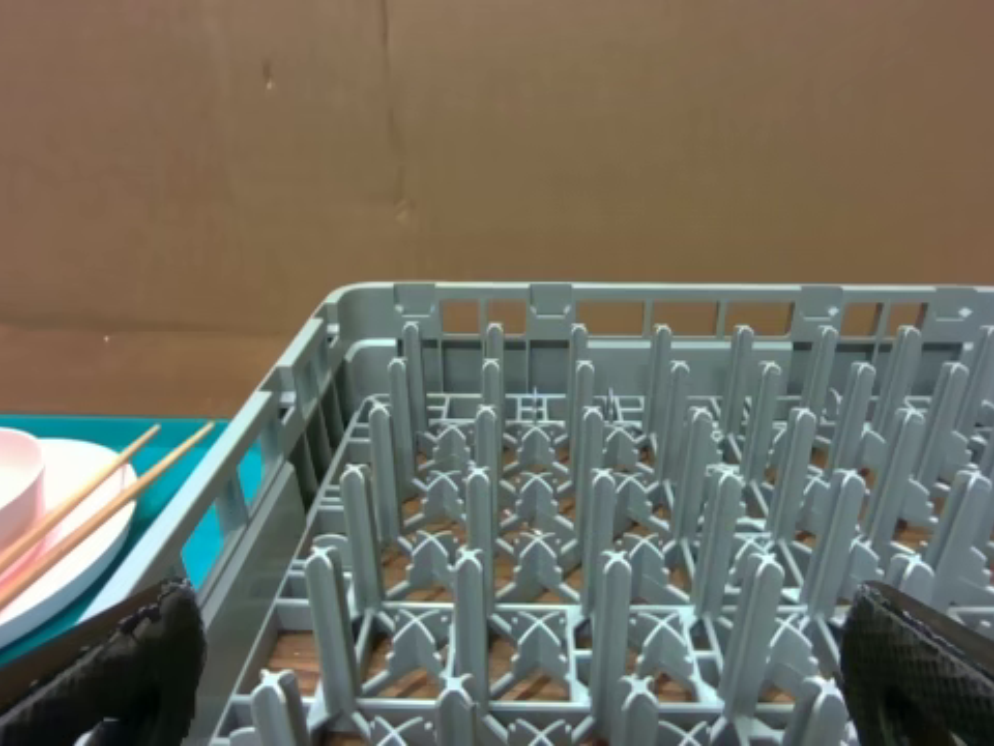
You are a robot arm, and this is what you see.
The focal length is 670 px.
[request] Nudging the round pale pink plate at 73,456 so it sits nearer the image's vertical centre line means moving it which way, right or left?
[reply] right
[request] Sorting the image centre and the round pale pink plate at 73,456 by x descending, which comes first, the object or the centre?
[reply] the centre
